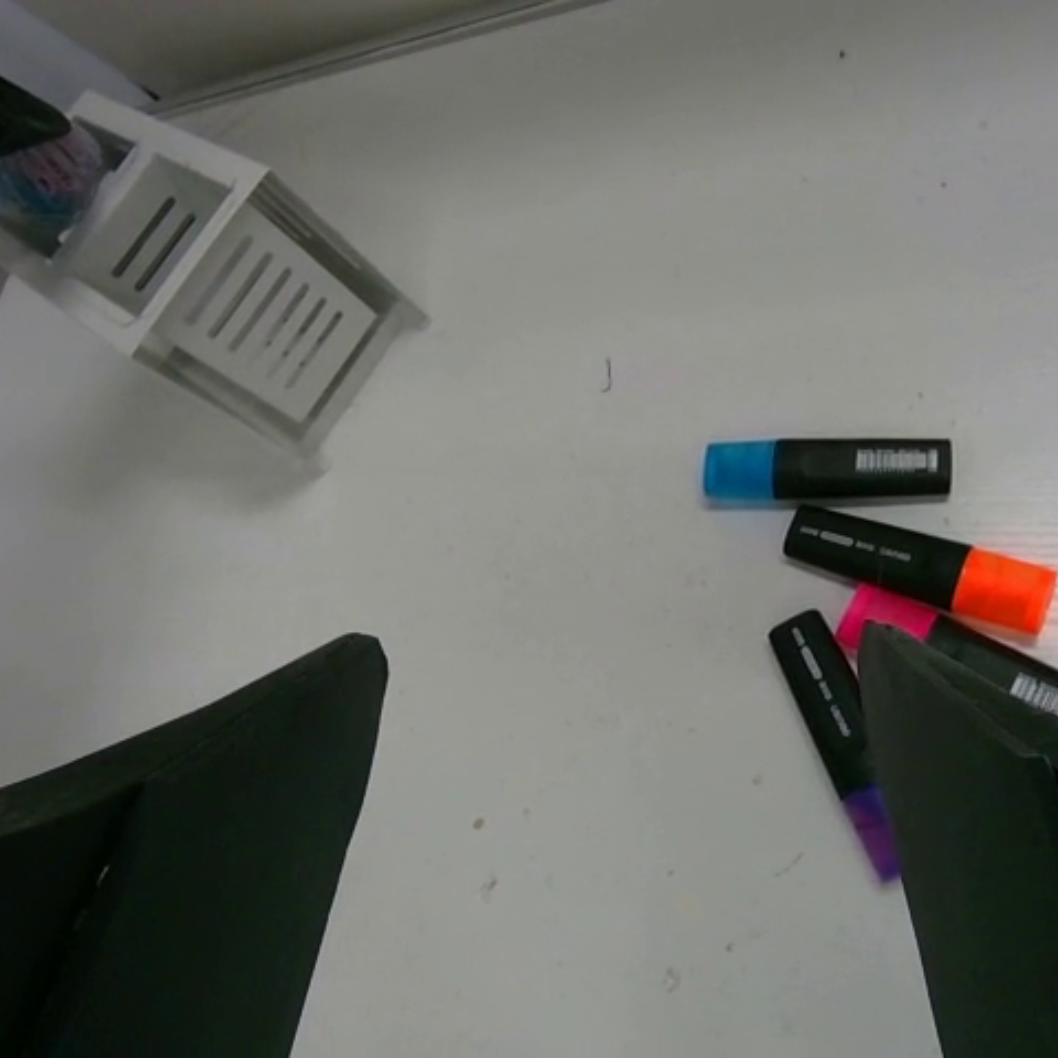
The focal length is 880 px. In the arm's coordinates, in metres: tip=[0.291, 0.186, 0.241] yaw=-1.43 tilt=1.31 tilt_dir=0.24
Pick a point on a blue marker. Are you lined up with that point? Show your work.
Blue marker: pixel (757, 472)
Where the gripper would land, going straight down: (847, 794)
Error right in the picture ≈ -0.024 m
Error up in the picture ≈ 0.136 m
Picture right, in the arm's axes = (cos(yaw), sin(yaw)) = (cos(-1.43), sin(-1.43)) = (0.140, -0.990)
Picture up, in the arm's axes = (-sin(yaw), cos(yaw)) = (0.990, 0.140)
Move = error right × picture right + error up × picture up = -0.024 × (0.140, -0.990) + 0.136 × (0.990, 0.140) = (0.131, 0.043) m
Goal = tip + move = (0.291, 0.186) + (0.131, 0.043) = (0.422, 0.229) m
Length of the move = √(0.131² + 0.043²) = 0.138 m
Lined up (within 0.02 m)? 0.138 ≥ 0.02, so no
